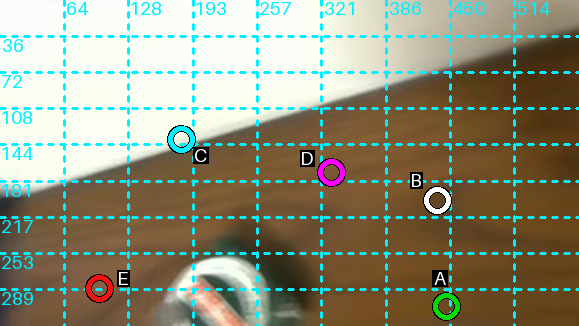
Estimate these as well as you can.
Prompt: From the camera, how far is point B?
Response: 29.6 centimeters

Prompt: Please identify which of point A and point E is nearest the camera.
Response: point A

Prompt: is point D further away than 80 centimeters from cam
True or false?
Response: false

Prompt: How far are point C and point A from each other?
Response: 18.8 centimeters

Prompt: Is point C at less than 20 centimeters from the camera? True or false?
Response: false

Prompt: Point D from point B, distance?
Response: 6.4 centimeters

